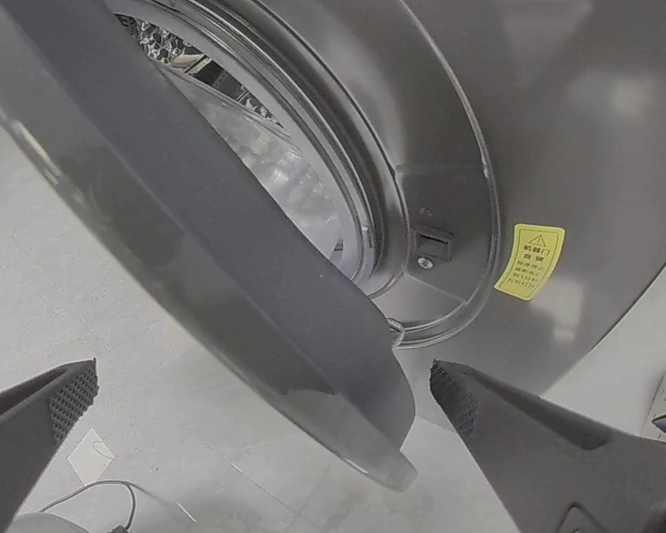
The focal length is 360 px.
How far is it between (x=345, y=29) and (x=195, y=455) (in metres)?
0.687

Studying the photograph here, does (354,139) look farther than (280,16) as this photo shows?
Yes

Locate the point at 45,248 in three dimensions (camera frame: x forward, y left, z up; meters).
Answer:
(1.016, 0.997, 0.018)

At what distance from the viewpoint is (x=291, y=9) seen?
0.101m

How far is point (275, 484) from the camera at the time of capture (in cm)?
54.9

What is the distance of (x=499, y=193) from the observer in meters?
0.123

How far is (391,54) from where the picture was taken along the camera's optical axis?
99mm

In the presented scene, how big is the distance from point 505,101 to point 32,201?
1763mm

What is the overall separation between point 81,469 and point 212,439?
306 mm

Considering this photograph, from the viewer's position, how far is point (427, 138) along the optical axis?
0.400ft

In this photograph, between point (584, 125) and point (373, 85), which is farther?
point (373, 85)

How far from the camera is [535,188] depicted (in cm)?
11.3

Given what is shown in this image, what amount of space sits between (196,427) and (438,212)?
0.636m

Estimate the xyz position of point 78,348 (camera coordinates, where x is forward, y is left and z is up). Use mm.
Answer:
(759, 611, -234)

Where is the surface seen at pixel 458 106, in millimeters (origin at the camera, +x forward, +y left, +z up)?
(102, -40, 47)

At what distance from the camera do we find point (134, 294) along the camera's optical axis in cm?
82.2

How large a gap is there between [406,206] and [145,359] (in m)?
0.738

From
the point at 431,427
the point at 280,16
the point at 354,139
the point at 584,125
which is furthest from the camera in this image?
the point at 431,427

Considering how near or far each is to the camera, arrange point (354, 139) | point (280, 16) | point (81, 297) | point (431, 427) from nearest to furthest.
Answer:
point (280, 16), point (354, 139), point (431, 427), point (81, 297)

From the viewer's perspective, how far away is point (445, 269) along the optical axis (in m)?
0.186

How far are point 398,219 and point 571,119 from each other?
0.098m

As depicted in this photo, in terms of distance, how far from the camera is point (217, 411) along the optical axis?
0.632 meters
